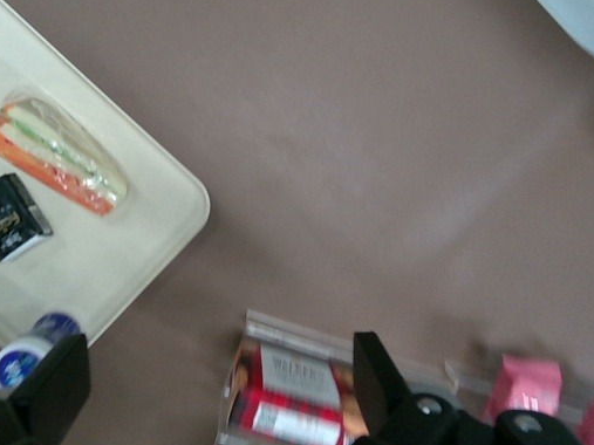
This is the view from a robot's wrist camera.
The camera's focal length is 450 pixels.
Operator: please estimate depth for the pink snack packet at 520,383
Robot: approximately 43.0 cm
